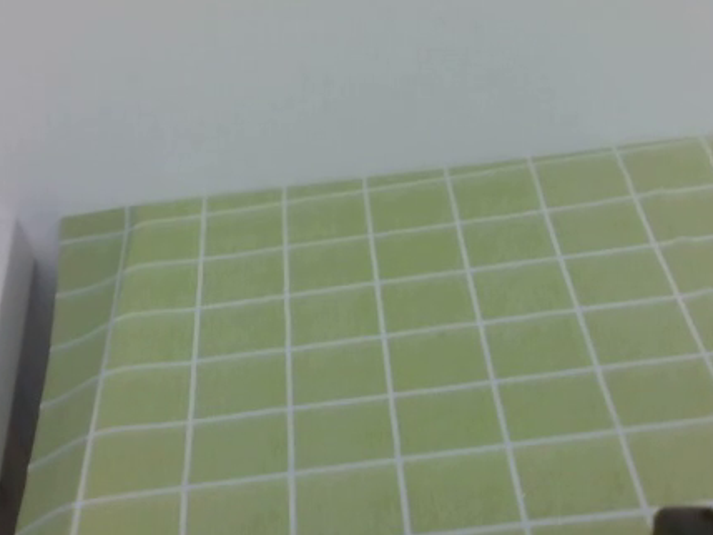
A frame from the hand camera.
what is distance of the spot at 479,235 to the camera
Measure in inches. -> around 24.0 inches
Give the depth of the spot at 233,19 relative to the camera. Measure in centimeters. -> around 59.6 centimeters
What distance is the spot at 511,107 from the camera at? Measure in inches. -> around 25.2 inches
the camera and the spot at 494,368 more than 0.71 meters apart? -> no
